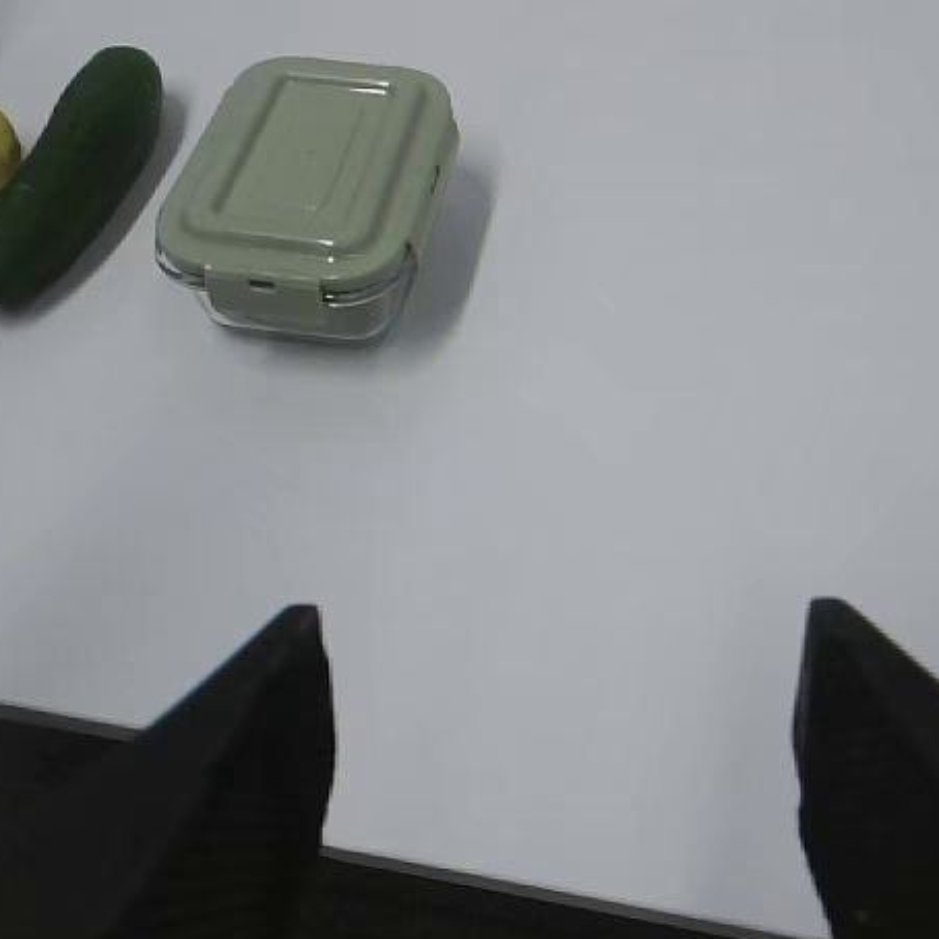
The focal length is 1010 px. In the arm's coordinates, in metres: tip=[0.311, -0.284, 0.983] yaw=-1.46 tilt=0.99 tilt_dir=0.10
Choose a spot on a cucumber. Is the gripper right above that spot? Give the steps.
Cucumber: at (89, 156)
Going straight down, the gripper lands at: (539, 934)
Gap right in the picture ≈ -0.203 m
Gap up in the picture ≈ 0.323 m
Picture right, in the arm's axes = (cos(yaw), sin(yaw)) = (cos(-1.46), sin(-1.46)) = (0.111, -0.994)
Picture up, in the arm's axes = (-sin(yaw), cos(yaw)) = (0.994, 0.111)
Move = gap right × picture right + gap up × picture up = -0.203 × (0.111, -0.994) + 0.323 × (0.994, 0.111) = (0.299, 0.238) m
New position = tip + move = (0.311, -0.284) + (0.299, 0.238) = (0.610, -0.046) m
Distance to move = √(0.299² + 0.238²) = 0.382 m
Lined up (within 0.02 m)? 0.382 ≥ 0.02, so no
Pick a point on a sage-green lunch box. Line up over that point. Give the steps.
Sage-green lunch box: at (300, 207)
Going straight down, the gripper lands at: (539, 934)
Gap right in the picture ≈ -0.096 m
Gap up in the picture ≈ 0.263 m
Picture right, in the arm's axes = (cos(yaw), sin(yaw)) = (cos(-1.46), sin(-1.46)) = (0.111, -0.994)
Picture up, in the arm's axes = (-sin(yaw), cos(yaw)) = (0.994, 0.111)
Move = gap right × picture right + gap up × picture up = -0.096 × (0.111, -0.994) + 0.263 × (0.994, 0.111) = (0.251, 0.125) m
New position = tip + move = (0.311, -0.284) + (0.251, 0.125) = (0.562, -0.159) m
Distance to move = √(0.251² + 0.125²) = 0.280 m
Lined up before moving (within 0.02 m)? 0.280 ≥ 0.02, so no
